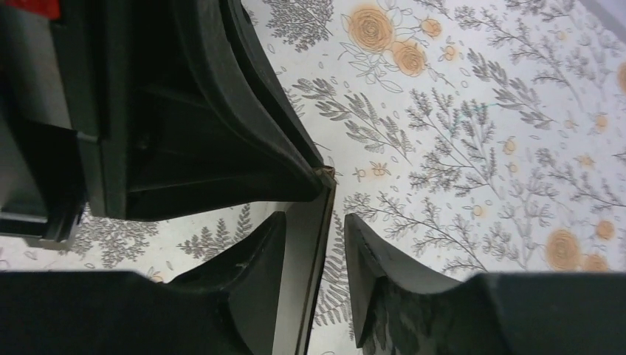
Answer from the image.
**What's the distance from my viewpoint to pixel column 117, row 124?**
6.7 cm

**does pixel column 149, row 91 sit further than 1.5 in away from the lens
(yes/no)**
yes

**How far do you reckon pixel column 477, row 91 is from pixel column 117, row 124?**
29.4 cm

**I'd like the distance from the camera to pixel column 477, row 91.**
28.4 cm

